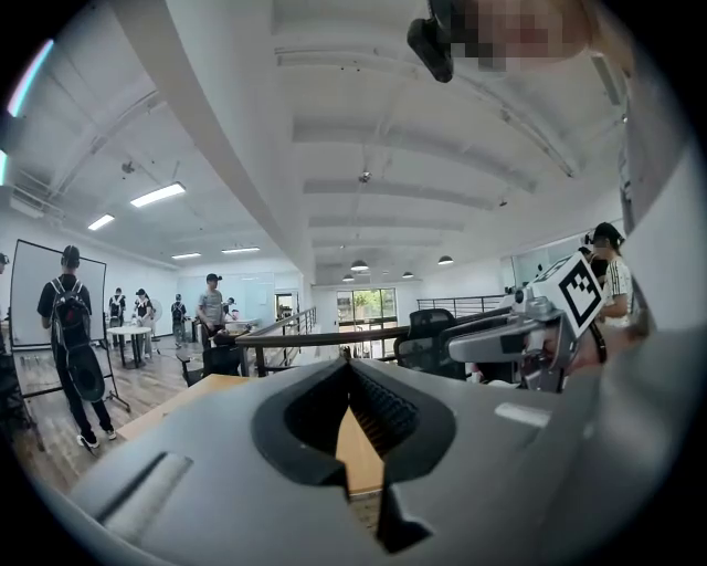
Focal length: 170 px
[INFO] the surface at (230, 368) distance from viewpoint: 53.3in
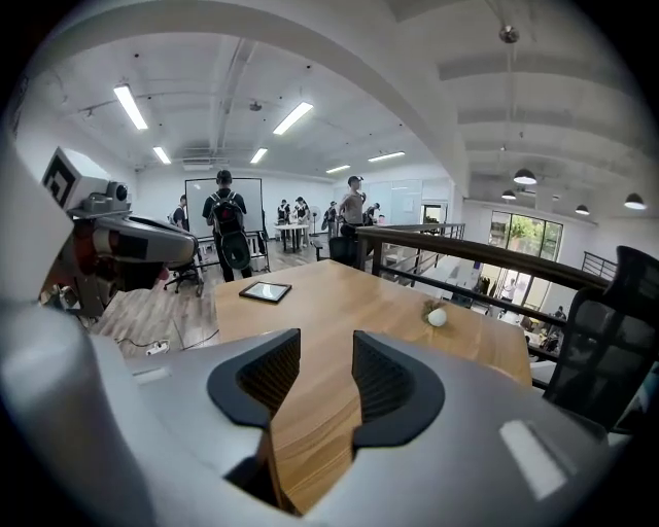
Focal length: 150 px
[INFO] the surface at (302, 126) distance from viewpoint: 144.1in
